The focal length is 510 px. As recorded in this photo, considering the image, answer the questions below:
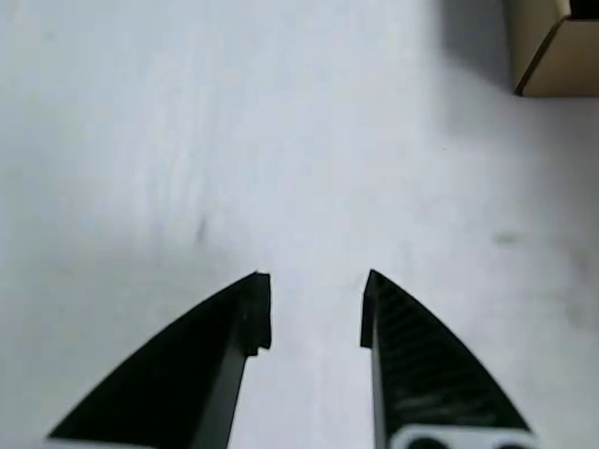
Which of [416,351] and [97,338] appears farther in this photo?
[97,338]

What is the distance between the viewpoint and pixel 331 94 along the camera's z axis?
0.232m

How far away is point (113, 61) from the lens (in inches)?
9.79

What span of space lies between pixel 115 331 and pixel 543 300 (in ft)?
0.550

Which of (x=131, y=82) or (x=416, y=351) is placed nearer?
(x=416, y=351)

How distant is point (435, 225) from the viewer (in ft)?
0.687

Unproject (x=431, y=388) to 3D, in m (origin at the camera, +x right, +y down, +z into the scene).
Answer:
(0.024, 0.029, 0.093)

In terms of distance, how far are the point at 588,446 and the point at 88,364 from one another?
0.613 ft

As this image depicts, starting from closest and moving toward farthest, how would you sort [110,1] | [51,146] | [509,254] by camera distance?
[509,254] → [51,146] → [110,1]

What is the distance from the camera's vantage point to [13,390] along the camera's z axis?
8.03 inches

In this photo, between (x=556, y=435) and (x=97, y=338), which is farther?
(x=97, y=338)

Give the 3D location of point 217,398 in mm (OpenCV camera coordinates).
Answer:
(-15, 32, 95)

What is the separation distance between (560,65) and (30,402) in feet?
0.801

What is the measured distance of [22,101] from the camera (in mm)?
246

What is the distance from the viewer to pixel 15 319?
0.213 metres

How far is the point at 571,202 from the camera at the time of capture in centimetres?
20.7

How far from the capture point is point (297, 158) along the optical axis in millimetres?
224

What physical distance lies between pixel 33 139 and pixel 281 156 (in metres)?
0.117

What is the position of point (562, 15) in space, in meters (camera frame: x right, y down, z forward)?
(0.089, -0.071, 0.175)

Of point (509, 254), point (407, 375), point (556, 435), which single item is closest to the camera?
point (407, 375)

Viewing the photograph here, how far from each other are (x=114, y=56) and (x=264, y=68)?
0.247 feet

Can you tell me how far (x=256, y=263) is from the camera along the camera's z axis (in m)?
0.211

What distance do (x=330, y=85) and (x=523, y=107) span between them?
0.277 ft
